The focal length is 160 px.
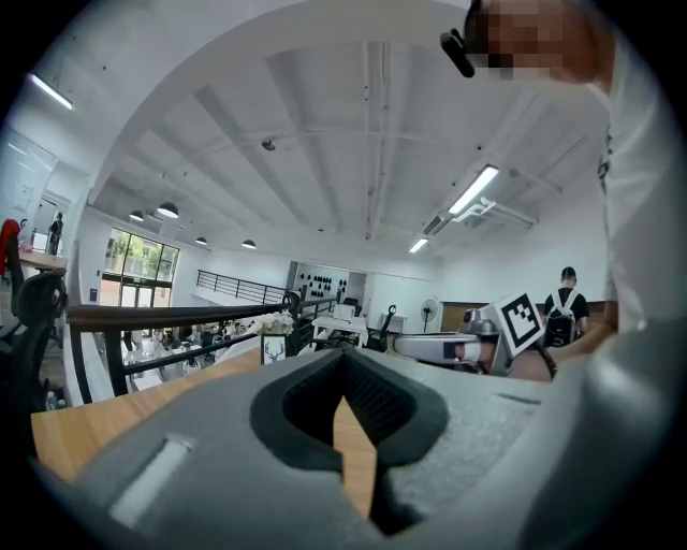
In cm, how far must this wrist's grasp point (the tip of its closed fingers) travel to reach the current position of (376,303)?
581.3

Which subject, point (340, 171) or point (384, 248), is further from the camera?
point (384, 248)

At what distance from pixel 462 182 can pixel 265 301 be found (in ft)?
22.925

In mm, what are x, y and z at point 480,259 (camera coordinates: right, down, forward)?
(3678, -346, 3581)

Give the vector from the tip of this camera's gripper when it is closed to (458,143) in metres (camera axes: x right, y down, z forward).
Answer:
(1.662, -1.911, 1.557)

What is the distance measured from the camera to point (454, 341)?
0.517ft

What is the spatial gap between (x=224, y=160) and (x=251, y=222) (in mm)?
3623

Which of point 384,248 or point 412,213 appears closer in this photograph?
point 412,213

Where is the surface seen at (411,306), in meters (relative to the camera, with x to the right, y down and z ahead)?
(2.480, 1.240, 5.528)

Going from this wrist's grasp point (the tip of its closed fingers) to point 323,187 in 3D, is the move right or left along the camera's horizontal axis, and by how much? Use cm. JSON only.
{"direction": "left", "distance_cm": 47.0}

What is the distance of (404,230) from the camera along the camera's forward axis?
4.916m

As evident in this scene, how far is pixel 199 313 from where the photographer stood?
2.129ft

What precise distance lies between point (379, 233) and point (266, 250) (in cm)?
442.7

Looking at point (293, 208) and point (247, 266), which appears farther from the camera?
point (247, 266)

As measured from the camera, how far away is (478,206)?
2.020 meters

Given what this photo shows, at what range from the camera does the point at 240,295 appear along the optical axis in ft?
20.046

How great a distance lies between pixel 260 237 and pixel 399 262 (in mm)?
5610

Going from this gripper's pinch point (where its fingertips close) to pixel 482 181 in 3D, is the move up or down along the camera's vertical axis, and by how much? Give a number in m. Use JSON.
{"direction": "up", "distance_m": 1.259}

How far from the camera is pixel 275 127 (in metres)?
2.123

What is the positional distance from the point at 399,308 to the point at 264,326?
547.1 centimetres

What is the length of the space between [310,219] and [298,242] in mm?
986

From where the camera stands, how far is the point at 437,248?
5.275 meters

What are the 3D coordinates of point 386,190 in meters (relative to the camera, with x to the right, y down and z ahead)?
(0.971, -1.799, 3.289)

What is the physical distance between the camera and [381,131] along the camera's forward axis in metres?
1.748

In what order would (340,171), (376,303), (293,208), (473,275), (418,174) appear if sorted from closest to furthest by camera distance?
1. (418,174)
2. (340,171)
3. (473,275)
4. (293,208)
5. (376,303)

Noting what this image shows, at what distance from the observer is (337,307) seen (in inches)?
110.72

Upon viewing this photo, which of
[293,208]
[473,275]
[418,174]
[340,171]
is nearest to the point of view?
[418,174]
